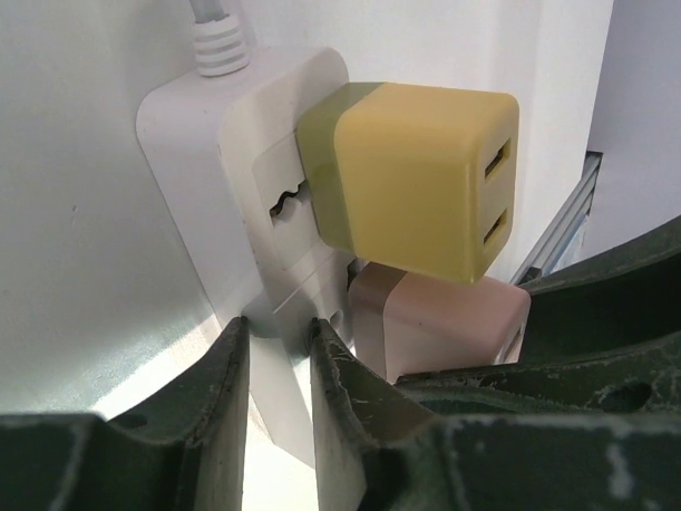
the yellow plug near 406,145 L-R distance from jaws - right by 3 centimeters
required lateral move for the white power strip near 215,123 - left
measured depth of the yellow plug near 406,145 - 10 centimeters
